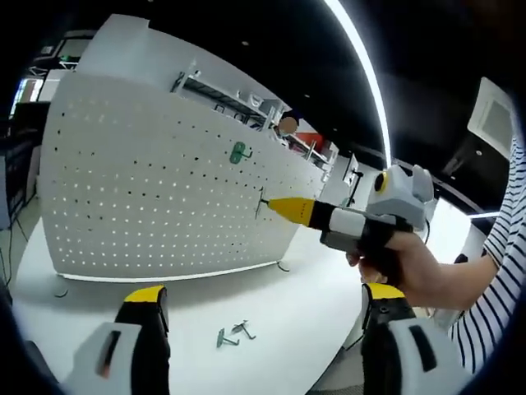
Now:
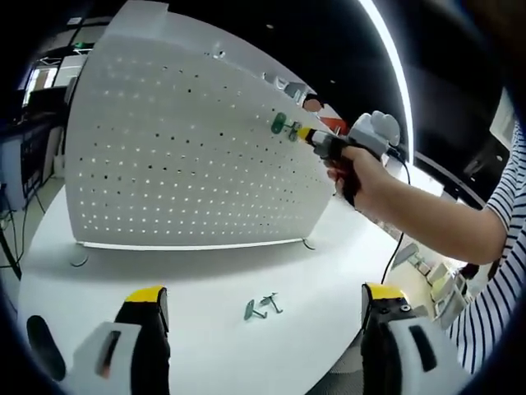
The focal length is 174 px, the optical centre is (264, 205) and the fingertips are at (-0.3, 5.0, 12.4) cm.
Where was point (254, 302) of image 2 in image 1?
[224, 330]
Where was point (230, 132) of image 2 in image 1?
[205, 156]
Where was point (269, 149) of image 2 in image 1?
[243, 171]
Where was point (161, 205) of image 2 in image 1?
[131, 239]
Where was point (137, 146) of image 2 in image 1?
[111, 175]
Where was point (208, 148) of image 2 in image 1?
[182, 174]
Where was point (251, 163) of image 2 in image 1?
[226, 185]
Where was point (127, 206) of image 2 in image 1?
[100, 241]
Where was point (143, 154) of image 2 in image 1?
[118, 183]
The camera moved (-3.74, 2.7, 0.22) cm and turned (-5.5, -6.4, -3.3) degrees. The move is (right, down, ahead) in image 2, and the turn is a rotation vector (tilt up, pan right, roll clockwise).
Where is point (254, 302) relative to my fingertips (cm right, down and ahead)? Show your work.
Match in image 1: (224, 330)
Lens distortion: too large to triangulate
Estimated depth: about 30.6 cm
Right of the camera: about -1.9 cm
Down from the camera: about 19.2 cm
Offset = (right, down, depth) - fingertips = (-1.9, 19.2, 30.6) - (-0.3, 5.0, 12.4) = (-1.6, 14.2, 18.2) cm
Between the fingers? no
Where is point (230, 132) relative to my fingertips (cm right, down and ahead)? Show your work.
Match in image 1: (205, 156)
Lens distortion: too large to triangulate
Estimated depth: about 27.5 cm
Right of the camera: about -5.7 cm
Down from the camera: about -12.4 cm
Offset = (right, down, depth) - fingertips = (-5.7, -12.4, 27.5) - (-0.3, 5.0, 12.4) = (-5.4, -17.4, 15.1) cm
Between the fingers? no
